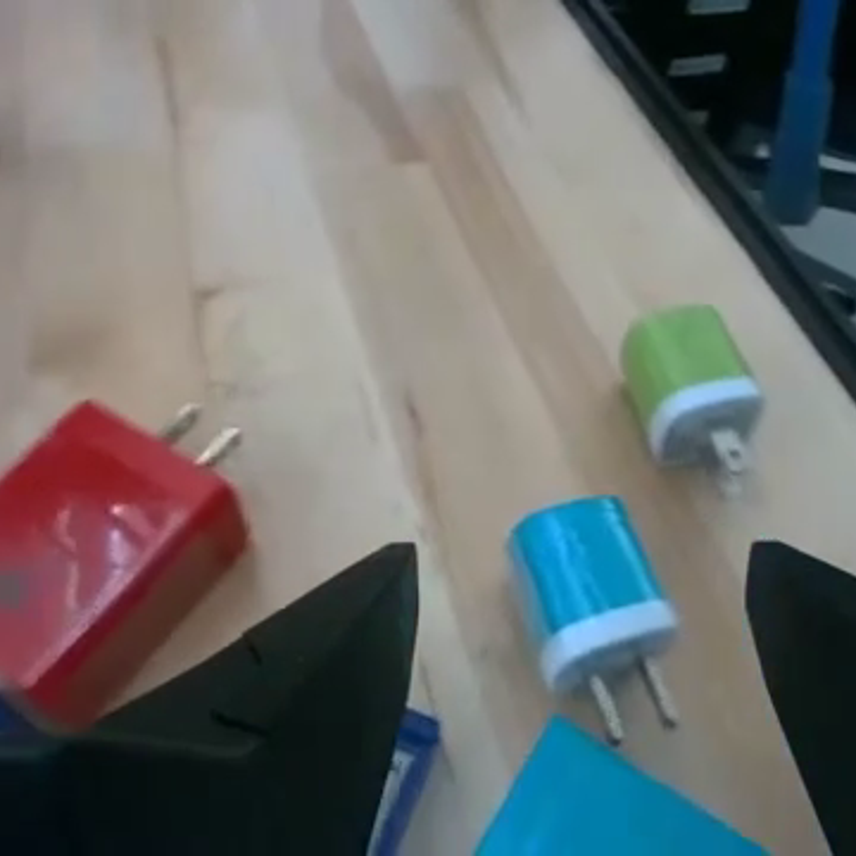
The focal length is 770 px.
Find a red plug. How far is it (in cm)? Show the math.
Location: (55, 581)
Opposite edges: (13, 469), (180, 617)
Apparent size = √((180 − 13)² + (617 − 469)²) = 223 px
True size ≈ 4.7 cm
Depth = focal length × true size / apparent size = 770 × 4.7 / 223 = 16.2 cm
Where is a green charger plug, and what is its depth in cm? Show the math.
Location: (695, 393)
Opposite edges: (663, 312), (734, 494)
Apparent size = √((734 − 663)² + (494 − 312)²) = 195 px
True size ≈ 5.3 cm
Depth = focal length × true size / apparent size = 770 × 5.3 / 195 = 20.9 cm
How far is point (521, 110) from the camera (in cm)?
30.9
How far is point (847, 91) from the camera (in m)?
0.922
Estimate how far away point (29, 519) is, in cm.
15.9
